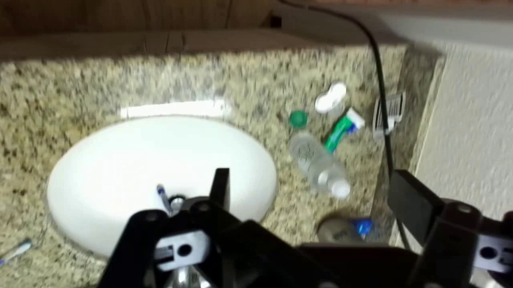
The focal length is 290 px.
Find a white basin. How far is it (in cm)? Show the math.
Location: (160, 148)
Opposite edges: (47, 204), (269, 153)
Size in pixels = √((269 - 47)² + (204 - 153)²) = 228 px
Real size ≈ 40.7 cm
Distance = focal length × real size / size in pixels = 290 × 40.7 / 228 = 51.8 cm
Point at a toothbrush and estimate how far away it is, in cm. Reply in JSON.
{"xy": [17, 251], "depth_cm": 52.5}
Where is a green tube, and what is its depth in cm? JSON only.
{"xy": [339, 130], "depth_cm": 58.6}
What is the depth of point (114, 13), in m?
1.251
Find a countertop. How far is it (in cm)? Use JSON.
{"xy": [260, 86], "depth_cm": 51.5}
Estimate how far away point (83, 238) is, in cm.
55.1
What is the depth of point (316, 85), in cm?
54.4
